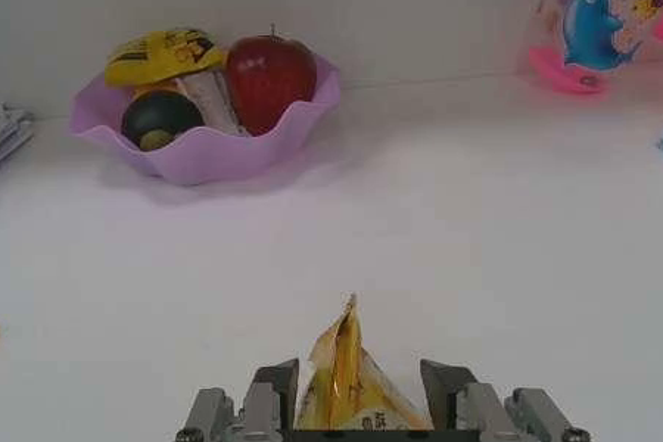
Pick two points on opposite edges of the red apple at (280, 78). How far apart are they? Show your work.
True size ~ 7.4 cm
Edge pixels: (228, 93), (316, 69)
Apparent size = sqrt((316 - 228)**2 + (93 - 69)**2) = 91 px
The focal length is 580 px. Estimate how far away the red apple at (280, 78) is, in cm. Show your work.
Depth = focal length * true size / apparent size = 580 * 7.4 / 91 = 47.2 cm
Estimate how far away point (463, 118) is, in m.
0.518
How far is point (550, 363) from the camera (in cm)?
28.2
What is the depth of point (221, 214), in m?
0.406
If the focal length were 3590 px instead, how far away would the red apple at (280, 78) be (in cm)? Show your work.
Depth = focal length * true size / apparent size = 3590 * 7.4 / 91 = 291.9 cm
